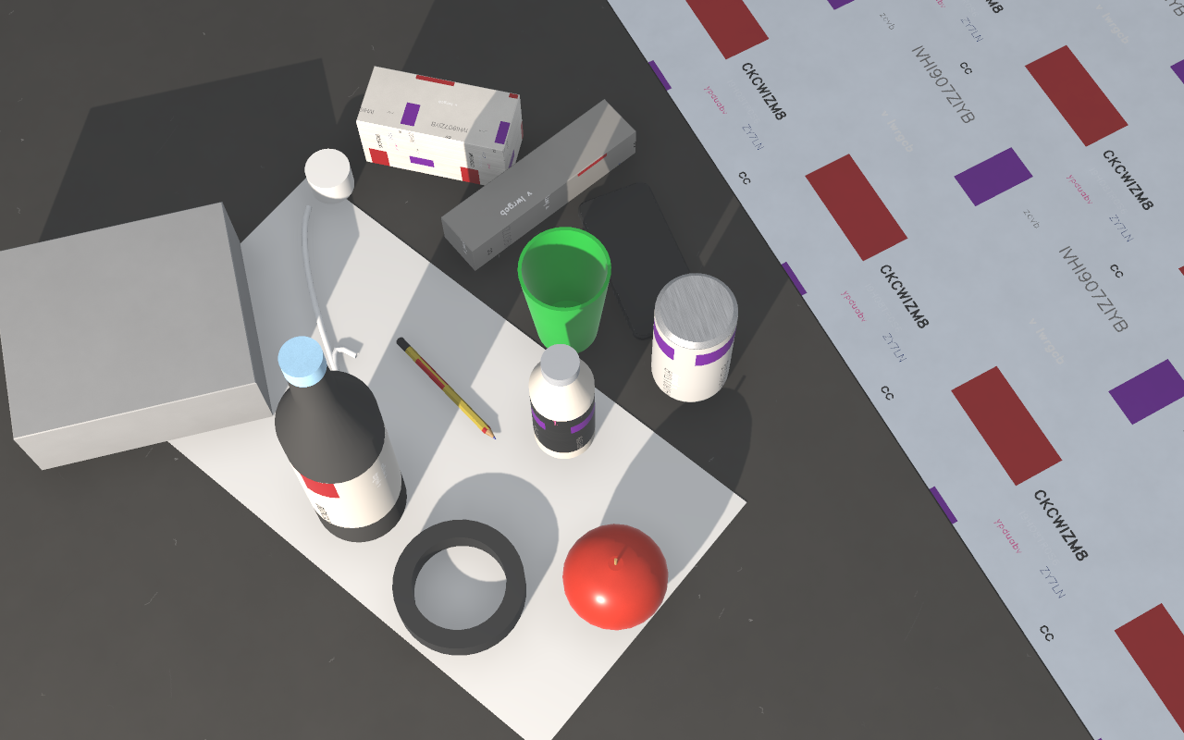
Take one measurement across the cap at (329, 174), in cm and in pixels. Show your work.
Real size ~ 4.8 cm
Opposite edges: (321, 150), (338, 201)
Size in pixels = sqrt((338 - 321)**2 + (201 - 150)**2) = 54 px
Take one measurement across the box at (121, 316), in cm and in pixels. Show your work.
Real size ~ 18.4 cm
Opposite edges: (102, 229), (149, 444)
Size in pixels = sqrt((149 - 102)**2 + (444 - 229)**2) = 220 px
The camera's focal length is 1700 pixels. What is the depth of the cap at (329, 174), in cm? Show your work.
Depth = focal length * real size / size in pixels = 1700 * 4.8 / 54 = 151.1 cm
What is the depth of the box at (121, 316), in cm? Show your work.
Depth = focal length * real size / size in pixels = 1700 * 18.4 / 220 = 142.2 cm
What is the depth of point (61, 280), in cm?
140.5
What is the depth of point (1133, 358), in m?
2.248
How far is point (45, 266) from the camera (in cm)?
141.0
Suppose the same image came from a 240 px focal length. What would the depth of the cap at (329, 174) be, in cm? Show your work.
Depth = focal length * real size / size in pixels = 240 * 4.8 / 54 = 21.3 cm
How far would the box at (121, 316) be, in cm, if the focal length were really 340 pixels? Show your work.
Depth = focal length * real size / size in pixels = 340 * 18.4 / 220 = 28.4 cm
